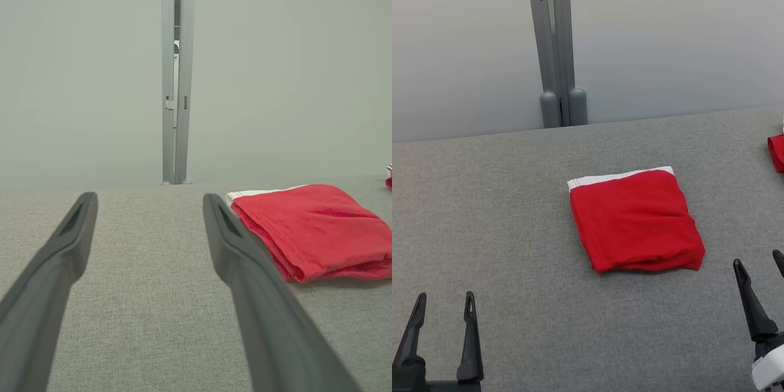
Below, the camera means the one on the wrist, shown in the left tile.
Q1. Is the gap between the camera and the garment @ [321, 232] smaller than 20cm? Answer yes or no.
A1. No

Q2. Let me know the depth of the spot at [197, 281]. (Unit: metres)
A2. 0.298m

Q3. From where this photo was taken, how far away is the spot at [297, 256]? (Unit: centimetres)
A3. 30.3cm

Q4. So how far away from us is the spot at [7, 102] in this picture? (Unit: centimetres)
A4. 62.7cm

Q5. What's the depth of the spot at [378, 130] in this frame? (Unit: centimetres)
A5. 97.2cm

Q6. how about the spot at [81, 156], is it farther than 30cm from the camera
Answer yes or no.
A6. Yes

